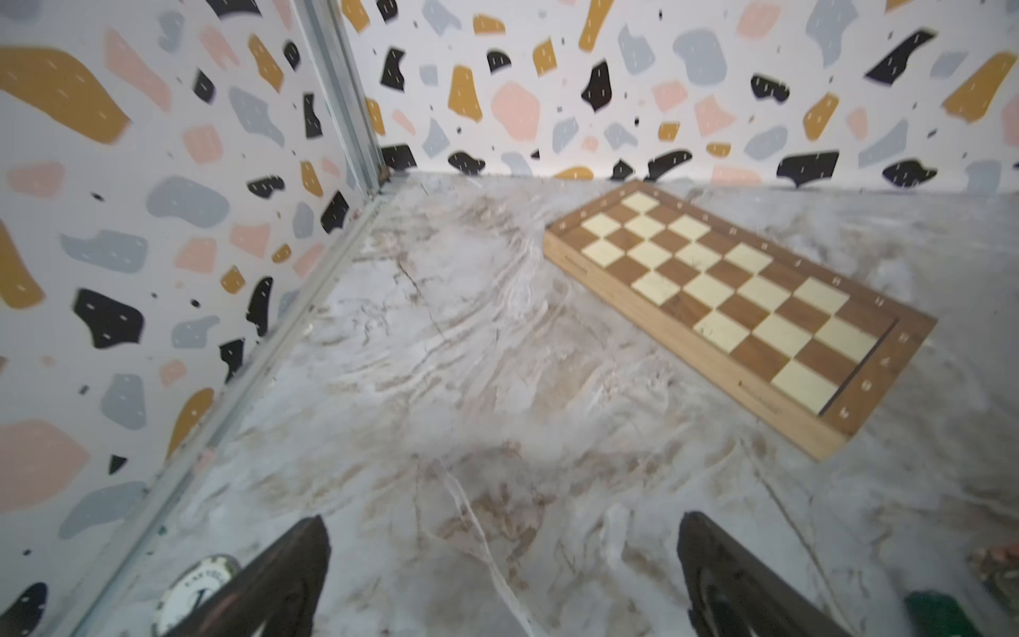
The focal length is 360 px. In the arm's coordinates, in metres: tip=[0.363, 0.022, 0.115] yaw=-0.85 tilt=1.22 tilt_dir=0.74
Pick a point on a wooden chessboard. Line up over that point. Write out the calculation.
Wooden chessboard: at (804, 343)
Where the gripper would land: (516, 604)
Offset right in the image ≈ 0.178 m
Offset up in the image ≈ 0.115 m
Image right, in the arm's axes = (cos(yaw), sin(yaw)) = (cos(-0.85), sin(-0.85)) = (0.660, -0.751)
Image up, in the arm's axes = (-sin(yaw), cos(yaw)) = (0.751, 0.660)
Move = offset right · image right + offset up · image up = 0.178 · (0.660, -0.751) + 0.115 · (0.751, 0.660) = (0.204, -0.058) m
Goal = tip + move = (0.363, 0.022) + (0.204, -0.058) = (0.567, -0.036) m
Length of the move = √(0.204² + (-0.058)²) = 0.212 m
Already lined up (within 0.02 m)? 0.212 ≥ 0.02, so no
